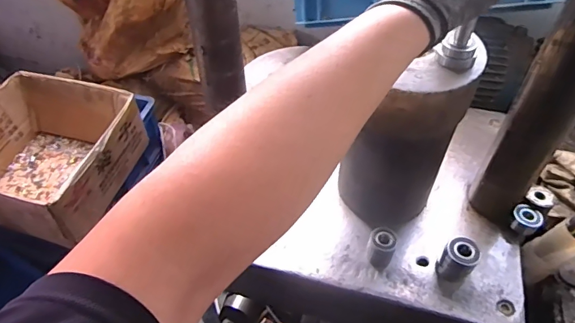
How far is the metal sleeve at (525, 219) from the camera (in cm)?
58.8
